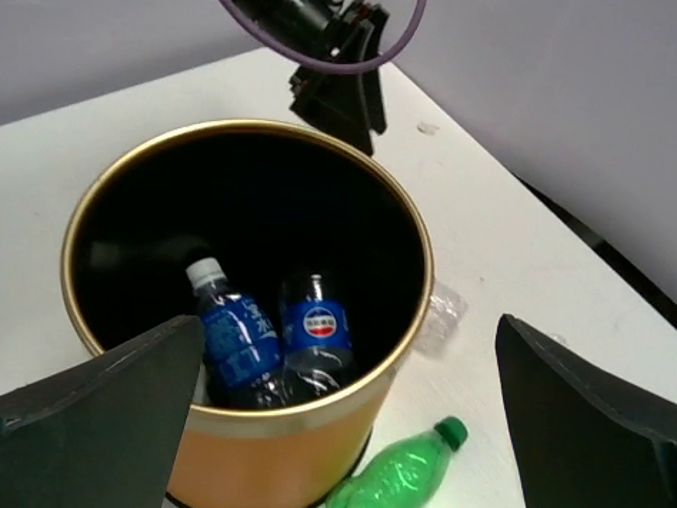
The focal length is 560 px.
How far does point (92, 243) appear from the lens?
360 mm

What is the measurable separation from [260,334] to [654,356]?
0.477 metres

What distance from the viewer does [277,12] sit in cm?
49.4

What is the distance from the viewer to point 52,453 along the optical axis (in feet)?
0.272

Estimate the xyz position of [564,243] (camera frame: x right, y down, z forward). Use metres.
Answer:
(0.302, -0.014, 0.727)

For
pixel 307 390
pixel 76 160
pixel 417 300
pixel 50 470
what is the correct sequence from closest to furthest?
pixel 50 470 → pixel 417 300 → pixel 307 390 → pixel 76 160

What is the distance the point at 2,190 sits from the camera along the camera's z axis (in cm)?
67.3

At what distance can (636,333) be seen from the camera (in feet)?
2.156

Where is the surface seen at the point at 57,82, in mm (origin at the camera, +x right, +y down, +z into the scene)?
(-371, -228, 764)

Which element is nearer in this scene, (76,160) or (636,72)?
(636,72)

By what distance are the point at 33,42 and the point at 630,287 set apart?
810 mm

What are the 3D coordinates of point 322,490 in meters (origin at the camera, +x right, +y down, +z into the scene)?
(-0.014, 0.203, 0.477)

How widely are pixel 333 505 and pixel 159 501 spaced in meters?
0.379

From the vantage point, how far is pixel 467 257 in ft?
2.274

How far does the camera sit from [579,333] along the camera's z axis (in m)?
0.647

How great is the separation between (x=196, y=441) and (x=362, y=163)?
216 millimetres

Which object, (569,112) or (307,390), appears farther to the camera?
(569,112)

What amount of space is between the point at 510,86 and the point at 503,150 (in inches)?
3.87

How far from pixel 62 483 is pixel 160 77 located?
855 millimetres

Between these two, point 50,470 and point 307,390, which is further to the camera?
point 307,390

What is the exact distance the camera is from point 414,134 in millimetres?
812

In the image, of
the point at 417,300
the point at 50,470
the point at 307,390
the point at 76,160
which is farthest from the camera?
the point at 76,160

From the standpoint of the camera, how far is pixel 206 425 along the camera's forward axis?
11.52 inches
